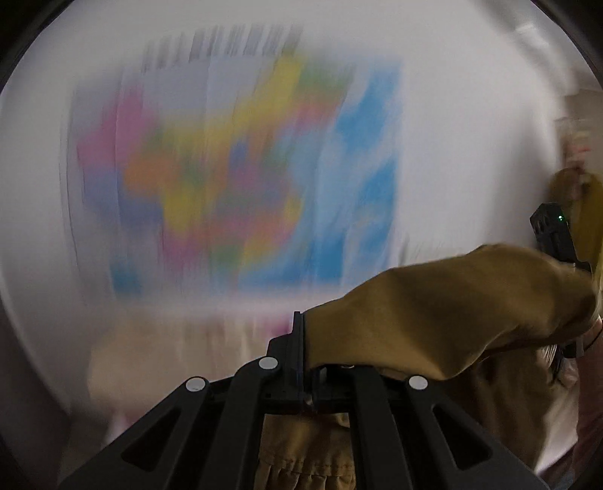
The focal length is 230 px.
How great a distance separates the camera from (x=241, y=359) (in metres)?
0.442

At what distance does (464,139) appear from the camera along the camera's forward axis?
51.8 cm

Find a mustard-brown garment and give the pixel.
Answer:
[433, 320]

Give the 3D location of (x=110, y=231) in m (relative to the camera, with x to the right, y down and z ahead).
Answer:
(-0.497, -0.078, 0.451)

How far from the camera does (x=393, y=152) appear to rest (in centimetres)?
50.7

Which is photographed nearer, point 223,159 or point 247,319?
point 223,159

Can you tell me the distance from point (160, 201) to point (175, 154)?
11.4cm

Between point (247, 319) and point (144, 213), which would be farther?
point (247, 319)

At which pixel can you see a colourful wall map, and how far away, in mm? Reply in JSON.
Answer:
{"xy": [245, 170], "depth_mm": 471}

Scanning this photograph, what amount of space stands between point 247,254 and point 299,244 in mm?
126

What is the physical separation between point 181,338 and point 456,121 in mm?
969

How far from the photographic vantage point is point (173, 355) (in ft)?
1.384

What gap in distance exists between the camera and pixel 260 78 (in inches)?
15.57

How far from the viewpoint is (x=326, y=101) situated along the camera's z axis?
1.435 feet

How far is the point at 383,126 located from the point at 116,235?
0.728 m

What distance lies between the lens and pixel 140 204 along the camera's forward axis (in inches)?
17.65

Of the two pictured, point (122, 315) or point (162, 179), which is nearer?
point (162, 179)

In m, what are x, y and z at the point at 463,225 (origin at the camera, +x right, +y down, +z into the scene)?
(0.530, -0.117, 0.624)

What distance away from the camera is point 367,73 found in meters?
0.415
